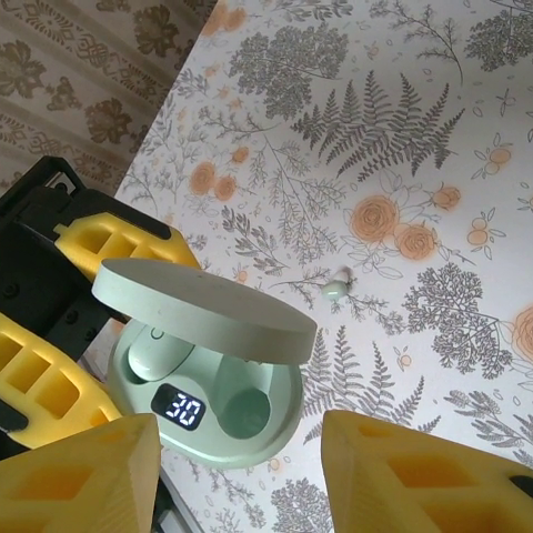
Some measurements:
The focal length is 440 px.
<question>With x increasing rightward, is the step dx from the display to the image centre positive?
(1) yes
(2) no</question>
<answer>(1) yes</answer>
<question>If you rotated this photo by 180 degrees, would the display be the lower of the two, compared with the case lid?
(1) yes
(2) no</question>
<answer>(2) no</answer>
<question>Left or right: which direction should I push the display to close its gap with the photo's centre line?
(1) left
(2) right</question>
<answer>(2) right</answer>
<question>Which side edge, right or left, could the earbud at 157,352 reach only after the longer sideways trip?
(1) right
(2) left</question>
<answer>(1) right</answer>
